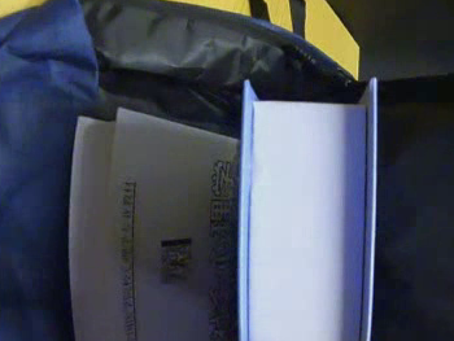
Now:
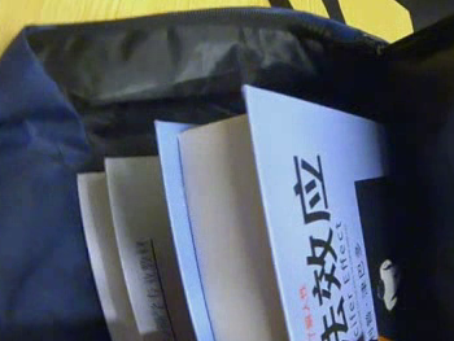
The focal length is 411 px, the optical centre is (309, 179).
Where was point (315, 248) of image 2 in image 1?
moved
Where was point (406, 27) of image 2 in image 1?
[356, 60]
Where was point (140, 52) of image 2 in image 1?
[161, 32]
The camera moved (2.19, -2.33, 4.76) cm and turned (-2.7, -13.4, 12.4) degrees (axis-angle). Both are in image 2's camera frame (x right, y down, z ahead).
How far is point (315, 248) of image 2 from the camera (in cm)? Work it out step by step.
Match in image 1: it moved, so can't triangulate
Depth by eye ~ 10.6 cm
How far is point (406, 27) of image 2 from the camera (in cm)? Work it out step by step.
Match in image 1: (356, 60)
Lens distortion: too large to triangulate
Depth by eye ~ 51.8 cm
